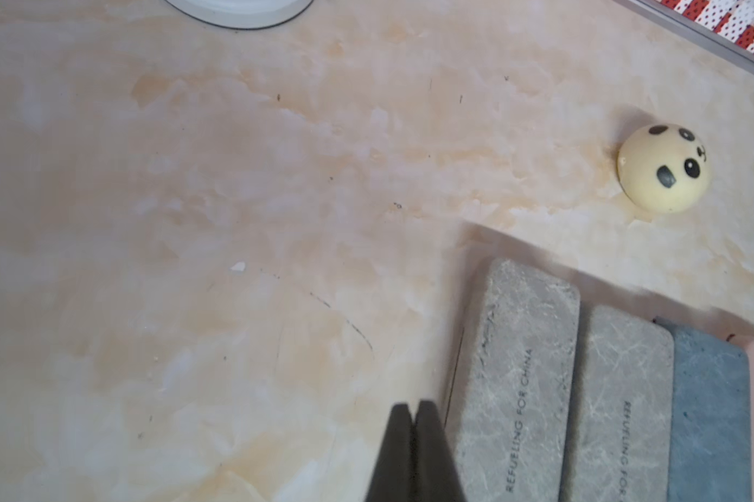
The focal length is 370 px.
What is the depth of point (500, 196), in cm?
26.3
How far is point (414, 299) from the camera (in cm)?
22.6
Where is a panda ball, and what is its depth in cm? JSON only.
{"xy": [664, 168], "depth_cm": 27.0}
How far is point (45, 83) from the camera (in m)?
0.195
